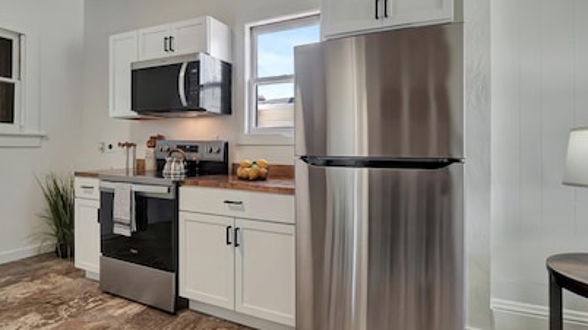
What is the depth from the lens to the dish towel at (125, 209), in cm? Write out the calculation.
Edges: (123, 183), (124, 236)
Physical size parallel to the image plane: about 39.1 cm
Apparent size = sqrt((124 - 123)^2 + (236 - 183)^2) = 53 px
Focal length: about 360 px
Depth = focal length * physical size / apparent size = 360 * 39.1 / 53 = 265.6 cm
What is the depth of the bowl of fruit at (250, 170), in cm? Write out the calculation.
Edges: (235, 171), (268, 169)
Physical size parallel to the image plane: about 23.3 cm
Apparent size = sqrt((268 - 235)^2 + (171 - 169)^2) = 33 px
Depth = focal length * physical size / apparent size = 360 * 23.3 / 33 = 254.2 cm
